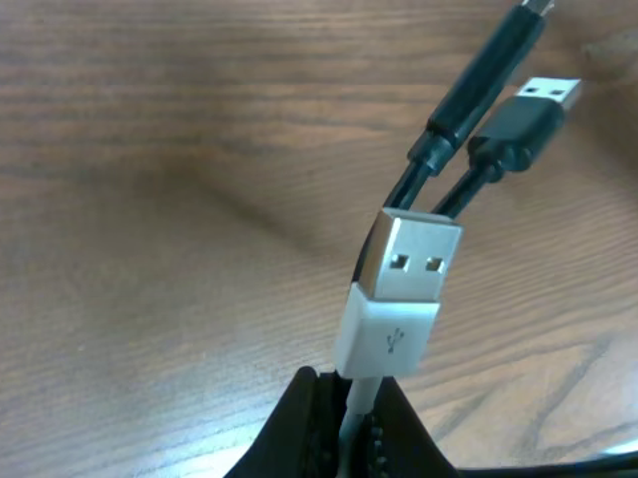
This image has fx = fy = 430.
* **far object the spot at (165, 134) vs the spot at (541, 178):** The spot at (541, 178).
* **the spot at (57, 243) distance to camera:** 22.7 centimetres.
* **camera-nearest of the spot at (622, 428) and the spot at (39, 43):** The spot at (39, 43).
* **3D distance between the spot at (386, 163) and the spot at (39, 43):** 20.9 centimetres.
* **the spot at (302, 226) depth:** 26.1 centimetres.
